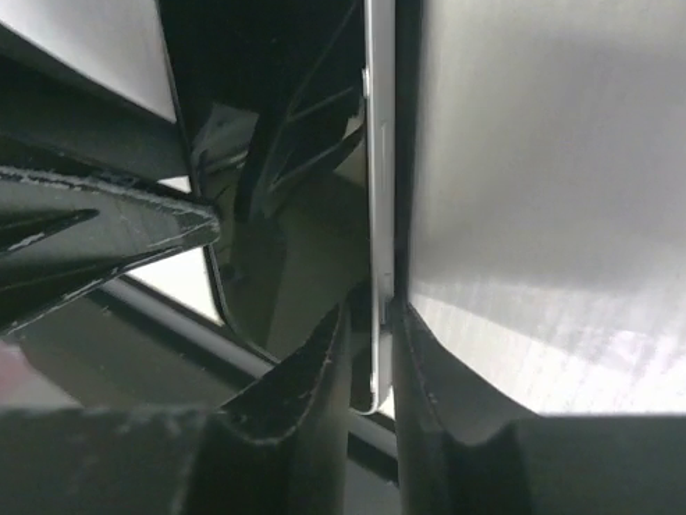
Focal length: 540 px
(1) How far apart are the surface at (x=28, y=68) and the surface at (x=235, y=259) in real space, point to point? No need to be exact. Answer in a sentence.
Solution: Measured point to point, the surface at (x=28, y=68) and the surface at (x=235, y=259) are 8 cm apart.
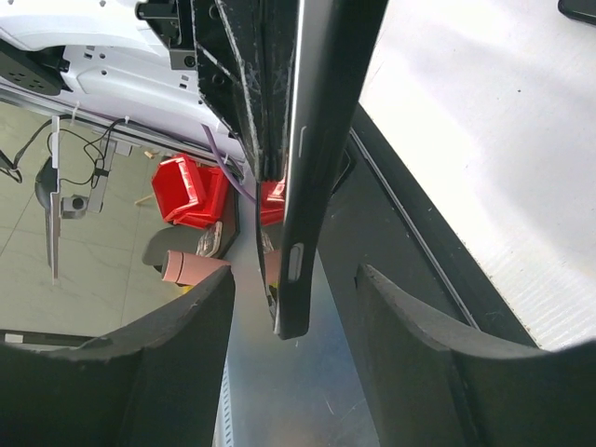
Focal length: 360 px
(2) How far apart are the surface at (x=388, y=178) and the surface at (x=31, y=212) in real space, point to point? No need to be exact. Answer in a sentence.
Solution: Measured point to point, the surface at (x=388, y=178) and the surface at (x=31, y=212) are 317 cm apart.
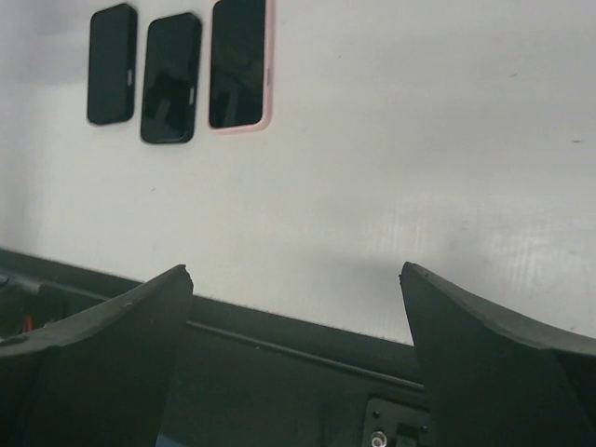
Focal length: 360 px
(3) How far apart are the surface at (x=62, y=284) and the surface at (x=318, y=303) in real space, point to point? No need to be exact. Answer in a sentence.
Solution: Measured point to point, the surface at (x=62, y=284) and the surface at (x=318, y=303) are 37 cm apart.
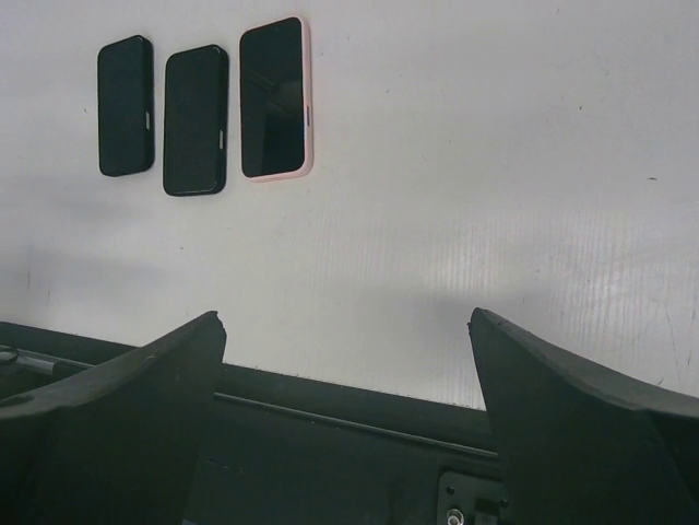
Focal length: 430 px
(4) How far apart are the surface at (x=592, y=147) and the surface at (x=671, y=283) in real space, point to point? No need to be exact. Answer in a sentence.
Solution: Measured point to point, the surface at (x=592, y=147) and the surface at (x=671, y=283) are 11 cm apart.
